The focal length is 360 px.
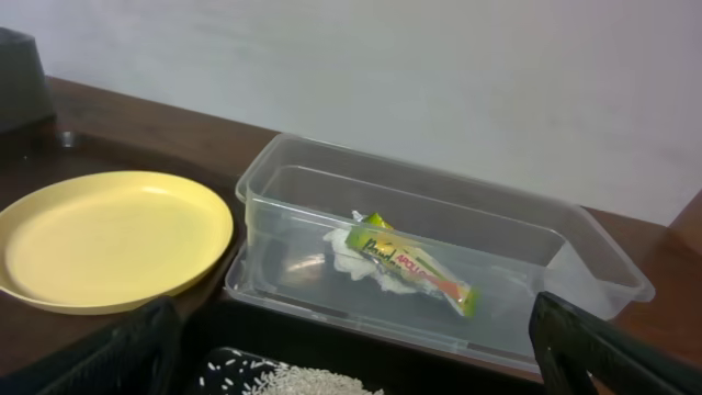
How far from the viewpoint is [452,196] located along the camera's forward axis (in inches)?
14.52

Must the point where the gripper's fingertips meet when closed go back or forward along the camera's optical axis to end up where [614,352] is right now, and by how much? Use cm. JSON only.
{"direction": "back", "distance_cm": 3.2}

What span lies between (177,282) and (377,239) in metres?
0.175

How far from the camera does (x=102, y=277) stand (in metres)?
0.285

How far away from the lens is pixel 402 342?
29.3cm

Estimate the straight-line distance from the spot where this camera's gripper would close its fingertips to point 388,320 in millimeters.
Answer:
230

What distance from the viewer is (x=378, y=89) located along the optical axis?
22.26 inches

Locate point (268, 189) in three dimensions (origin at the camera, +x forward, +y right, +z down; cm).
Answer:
(32.6, -7.3, -0.6)

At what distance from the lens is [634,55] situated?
0.498m

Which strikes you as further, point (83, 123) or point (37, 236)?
point (83, 123)

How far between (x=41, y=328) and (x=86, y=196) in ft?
0.504

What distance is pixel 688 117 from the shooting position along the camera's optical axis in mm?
529

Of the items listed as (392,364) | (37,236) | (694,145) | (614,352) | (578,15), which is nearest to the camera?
(614,352)

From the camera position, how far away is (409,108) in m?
0.574

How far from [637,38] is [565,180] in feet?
0.733

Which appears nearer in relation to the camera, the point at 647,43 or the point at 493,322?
the point at 493,322

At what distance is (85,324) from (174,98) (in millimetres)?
463

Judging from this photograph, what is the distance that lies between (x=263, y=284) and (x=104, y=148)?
1.014 feet

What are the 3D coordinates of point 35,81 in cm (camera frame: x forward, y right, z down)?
(47.0, -41.7, -15.2)

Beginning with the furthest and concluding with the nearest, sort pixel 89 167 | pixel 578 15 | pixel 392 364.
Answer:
pixel 578 15, pixel 89 167, pixel 392 364

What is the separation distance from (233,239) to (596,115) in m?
0.557

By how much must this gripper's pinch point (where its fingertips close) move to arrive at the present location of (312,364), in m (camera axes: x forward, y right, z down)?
(0.163, -0.026, 0.088)

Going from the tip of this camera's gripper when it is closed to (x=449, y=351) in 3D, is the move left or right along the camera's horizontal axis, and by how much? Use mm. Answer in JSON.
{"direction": "right", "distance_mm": 85}

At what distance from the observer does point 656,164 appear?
567 mm

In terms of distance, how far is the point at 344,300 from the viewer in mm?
314

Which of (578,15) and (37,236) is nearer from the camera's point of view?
(37,236)

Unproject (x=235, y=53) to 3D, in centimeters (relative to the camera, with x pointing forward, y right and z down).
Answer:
(56.6, -18.0, -22.8)
